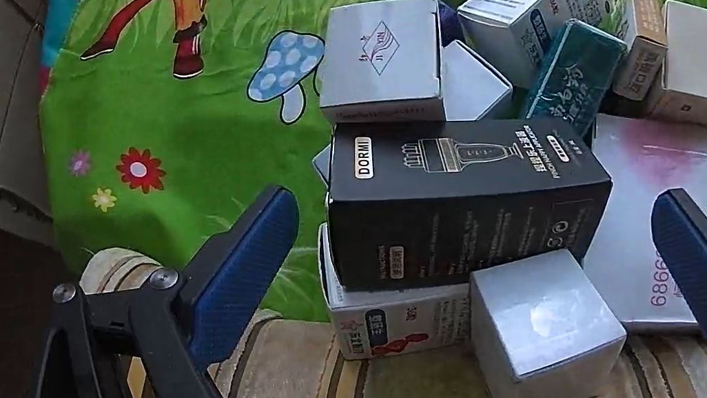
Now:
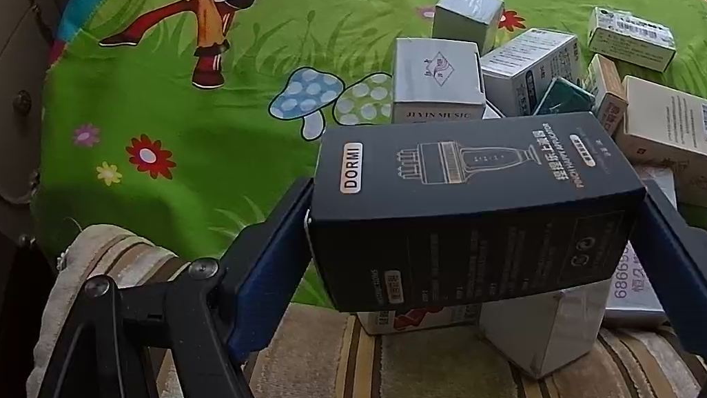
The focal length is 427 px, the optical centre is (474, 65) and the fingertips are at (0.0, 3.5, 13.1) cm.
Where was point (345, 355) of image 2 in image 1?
[326, 383]
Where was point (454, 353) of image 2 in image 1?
[445, 378]
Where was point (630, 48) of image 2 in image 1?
out of view
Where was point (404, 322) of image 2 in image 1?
[385, 349]
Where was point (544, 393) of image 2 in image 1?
out of view
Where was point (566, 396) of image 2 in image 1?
out of view
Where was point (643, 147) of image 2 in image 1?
[688, 103]
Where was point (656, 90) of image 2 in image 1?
[706, 19]
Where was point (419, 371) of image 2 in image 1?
out of view
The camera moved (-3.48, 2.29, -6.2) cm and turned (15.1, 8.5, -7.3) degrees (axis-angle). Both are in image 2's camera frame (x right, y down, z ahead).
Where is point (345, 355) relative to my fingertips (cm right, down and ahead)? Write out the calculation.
Same point in image 1: (326, 383)
Lens distortion: too large to triangulate
Depth by eye ≈ 12.9 cm
Right of the camera ≈ -4.9 cm
Down from the camera ≈ 11.0 cm
From the fingertips = (right, down, depth) - fingertips = (-4.9, 11.0, 12.9) - (0.0, 3.5, 13.1) = (-4.9, 7.5, -0.2) cm
Would closing now pinch that exact spot? no
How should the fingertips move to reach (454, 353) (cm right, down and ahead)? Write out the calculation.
Same point in image 1: (445, 378)
Lens distortion: too large to triangulate
Depth by eye ≈ 14.2 cm
Right of the camera ≈ -0.8 cm
Down from the camera ≈ 11.5 cm
From the fingertips = (right, down, depth) - fingertips = (-0.8, 11.5, 14.2) - (0.0, 3.5, 13.1) = (-0.8, 8.0, 1.1) cm
Would closing now pinch that exact spot? no
